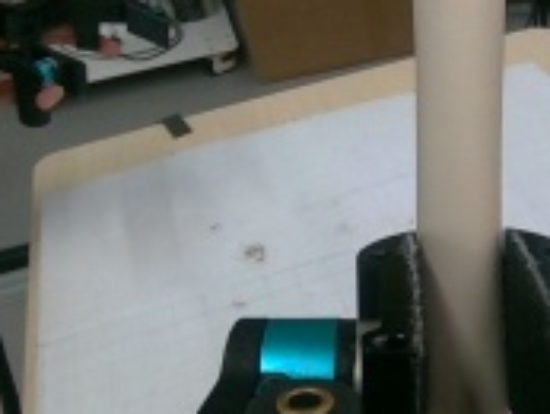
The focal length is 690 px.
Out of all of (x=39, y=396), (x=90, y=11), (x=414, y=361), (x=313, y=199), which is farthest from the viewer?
(x=313, y=199)

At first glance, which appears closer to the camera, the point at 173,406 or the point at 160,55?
the point at 173,406

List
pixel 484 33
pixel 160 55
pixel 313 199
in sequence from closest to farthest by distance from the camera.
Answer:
pixel 484 33
pixel 313 199
pixel 160 55

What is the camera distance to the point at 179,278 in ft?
1.812

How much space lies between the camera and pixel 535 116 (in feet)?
2.074

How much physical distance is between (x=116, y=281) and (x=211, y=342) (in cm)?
11.4

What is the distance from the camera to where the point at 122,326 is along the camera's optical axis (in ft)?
1.724

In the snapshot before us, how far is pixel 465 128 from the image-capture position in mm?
102

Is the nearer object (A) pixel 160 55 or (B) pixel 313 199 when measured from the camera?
(B) pixel 313 199

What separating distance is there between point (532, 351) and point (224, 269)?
1.548 feet

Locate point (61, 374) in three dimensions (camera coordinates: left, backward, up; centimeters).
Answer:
(14.5, -50.0, -11.7)

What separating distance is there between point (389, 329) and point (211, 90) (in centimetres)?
214.8

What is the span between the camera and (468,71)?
9.9 cm

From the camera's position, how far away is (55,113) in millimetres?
2249

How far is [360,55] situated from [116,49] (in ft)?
5.607

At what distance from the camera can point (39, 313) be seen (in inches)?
21.91

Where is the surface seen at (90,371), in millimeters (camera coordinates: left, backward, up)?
(125, -496, -114)

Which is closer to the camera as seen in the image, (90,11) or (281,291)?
(281,291)

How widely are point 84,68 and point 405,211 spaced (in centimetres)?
25.8

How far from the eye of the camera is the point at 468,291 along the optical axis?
0.108m

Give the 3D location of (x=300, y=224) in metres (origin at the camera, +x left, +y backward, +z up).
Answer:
(-0.022, -0.576, -0.015)

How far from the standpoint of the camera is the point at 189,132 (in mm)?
750

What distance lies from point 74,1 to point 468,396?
1.671 ft
